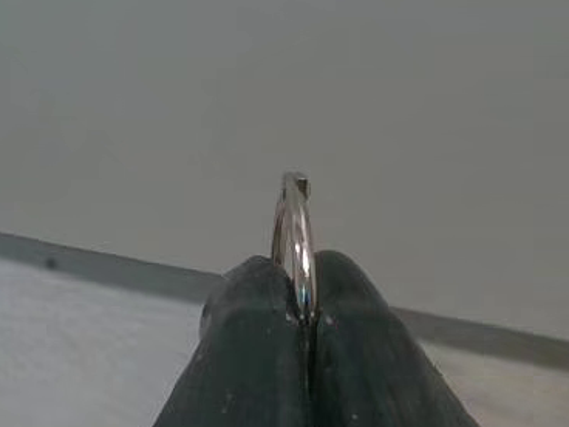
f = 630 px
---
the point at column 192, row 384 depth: 0.064 metres.
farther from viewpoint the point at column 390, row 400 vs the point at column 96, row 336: The point at column 96, row 336.
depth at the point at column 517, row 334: 0.137 metres.
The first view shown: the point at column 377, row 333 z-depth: 0.072 metres.
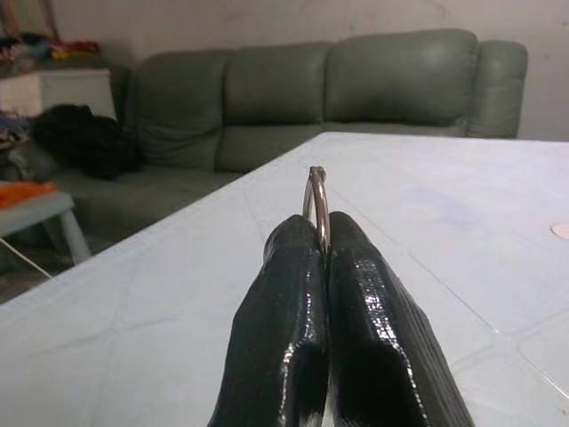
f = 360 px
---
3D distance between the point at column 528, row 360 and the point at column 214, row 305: 0.184 metres.
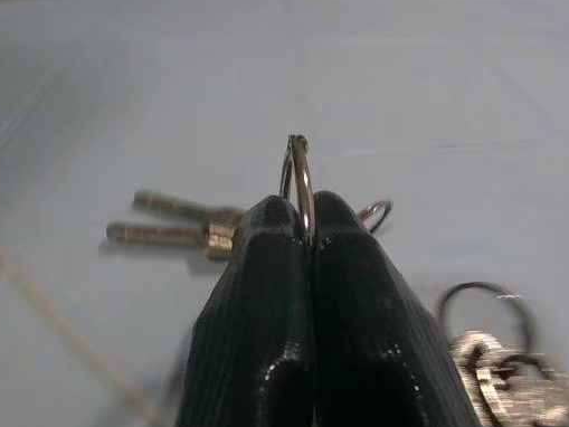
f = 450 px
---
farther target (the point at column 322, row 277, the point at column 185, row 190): The point at column 185, row 190.
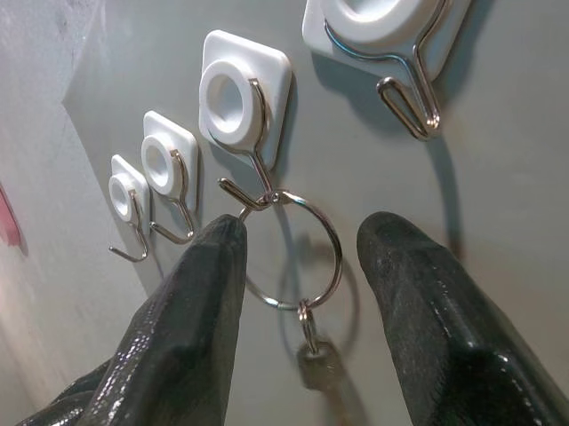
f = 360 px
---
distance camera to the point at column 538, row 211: 0.081 metres.
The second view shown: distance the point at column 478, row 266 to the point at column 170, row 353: 0.226 metres.
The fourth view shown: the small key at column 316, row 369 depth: 0.152 metres.
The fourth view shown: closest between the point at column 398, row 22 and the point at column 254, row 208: The point at column 398, row 22.
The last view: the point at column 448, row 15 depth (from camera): 0.078 metres.
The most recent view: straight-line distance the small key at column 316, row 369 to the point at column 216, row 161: 0.098 metres.
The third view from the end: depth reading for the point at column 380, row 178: 0.468 metres.
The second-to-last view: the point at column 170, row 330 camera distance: 0.103 metres.
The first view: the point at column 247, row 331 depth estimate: 0.070 metres.
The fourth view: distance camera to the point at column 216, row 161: 0.155 metres.
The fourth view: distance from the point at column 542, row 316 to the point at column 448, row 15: 0.074 metres.
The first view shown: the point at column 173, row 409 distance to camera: 0.062 metres.
